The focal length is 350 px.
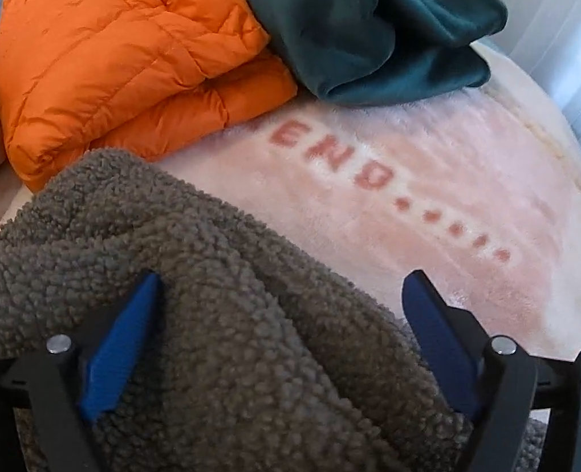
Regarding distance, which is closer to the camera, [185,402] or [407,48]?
[185,402]

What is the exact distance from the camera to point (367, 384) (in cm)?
11.6

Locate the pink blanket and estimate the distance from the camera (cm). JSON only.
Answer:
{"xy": [452, 206], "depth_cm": 24.0}

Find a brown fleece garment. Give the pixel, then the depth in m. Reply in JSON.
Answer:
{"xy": [190, 307], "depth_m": 0.112}

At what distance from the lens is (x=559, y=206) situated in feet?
0.897

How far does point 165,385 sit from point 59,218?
8.5 cm

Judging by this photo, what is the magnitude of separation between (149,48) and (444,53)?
0.268 m

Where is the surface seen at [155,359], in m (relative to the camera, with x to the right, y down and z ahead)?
(-0.045, 0.044, 0.108)

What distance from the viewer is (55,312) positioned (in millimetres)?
100

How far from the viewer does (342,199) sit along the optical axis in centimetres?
23.5

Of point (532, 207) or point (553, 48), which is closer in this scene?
point (532, 207)

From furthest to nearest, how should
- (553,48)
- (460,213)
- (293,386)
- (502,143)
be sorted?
(553,48)
(502,143)
(460,213)
(293,386)

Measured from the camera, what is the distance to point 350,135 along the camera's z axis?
25.9 cm

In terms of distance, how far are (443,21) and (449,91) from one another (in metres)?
0.078

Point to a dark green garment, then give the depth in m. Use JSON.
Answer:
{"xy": [361, 17], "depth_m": 0.195}

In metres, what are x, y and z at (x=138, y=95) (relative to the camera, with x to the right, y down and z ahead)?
(-0.095, -0.084, 0.189)

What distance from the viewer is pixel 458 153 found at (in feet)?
0.876

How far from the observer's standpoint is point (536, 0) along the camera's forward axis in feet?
1.900

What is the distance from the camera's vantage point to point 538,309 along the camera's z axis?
217mm

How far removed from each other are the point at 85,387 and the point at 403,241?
0.203 m

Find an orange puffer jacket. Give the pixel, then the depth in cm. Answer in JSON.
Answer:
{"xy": [127, 45], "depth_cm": 17.8}
